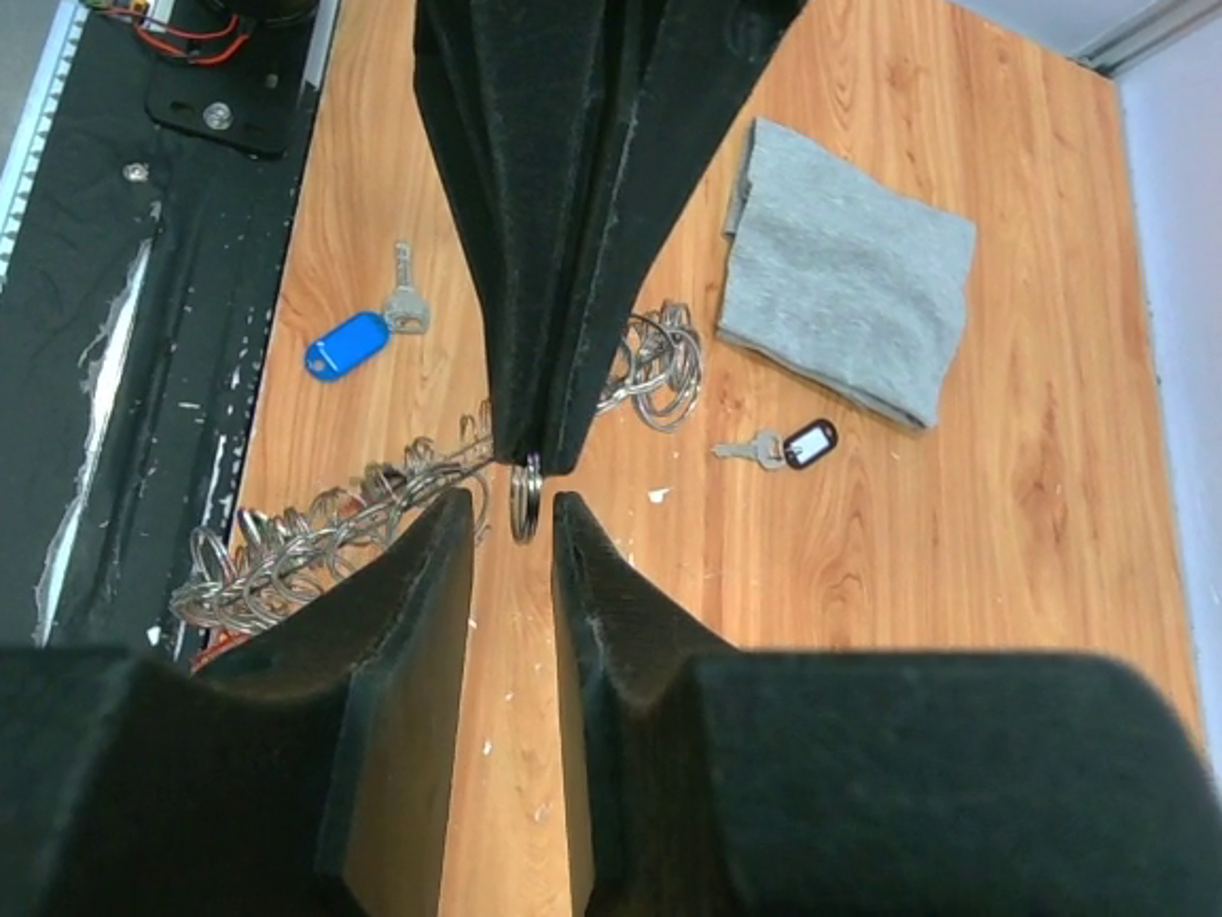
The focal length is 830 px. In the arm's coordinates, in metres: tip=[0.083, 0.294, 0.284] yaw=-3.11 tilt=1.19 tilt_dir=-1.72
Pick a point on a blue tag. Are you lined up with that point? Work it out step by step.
Blue tag: at (367, 333)
Going straight down, the gripper lands at: (510, 511)
Offset right in the picture ≈ 0.024 m, after correcting for the viewing angle (in raw pixels, the point is left of the landing spot)
Offset up in the picture ≈ 0.131 m
Picture right, in the arm's axes = (cos(yaw), sin(yaw)) = (cos(-3.11), sin(-3.11)) = (-1.000, -0.032)
Picture up, in the arm's axes = (-sin(yaw), cos(yaw)) = (0.032, -1.000)
Move = offset right × picture right + offset up × picture up = 0.024 × (-1.000, -0.032) + 0.131 × (0.032, -1.000) = (-0.020, -0.132) m
New position = tip + move = (0.083, 0.294) + (-0.020, -0.132) = (0.063, 0.162) m
Length of the move = √((-0.020)² + (-0.132)²) = 0.134 m
Lined up (within 0.02 m)? 0.134 ≥ 0.02, so no
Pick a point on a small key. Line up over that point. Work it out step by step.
Small key: at (409, 312)
Going straight down, the gripper lands at: (510, 511)
Offset right in the picture ≈ 0.047 m, after correcting for the viewing angle (in raw pixels, the point is left of the landing spot)
Offset up in the picture ≈ 0.148 m
Picture right, in the arm's axes = (cos(yaw), sin(yaw)) = (cos(-3.11), sin(-3.11)) = (-1.000, -0.032)
Picture up, in the arm's axes = (-sin(yaw), cos(yaw)) = (0.032, -1.000)
Move = offset right × picture right + offset up × picture up = 0.047 × (-1.000, -0.032) + 0.148 × (0.032, -1.000) = (-0.042, -0.150) m
New position = tip + move = (0.083, 0.294) + (-0.042, -0.150) = (0.041, 0.144) m
Length of the move = √((-0.042)² + (-0.150)²) = 0.156 m
Lined up already (within 0.02 m)? 0.156 ≥ 0.02, so no
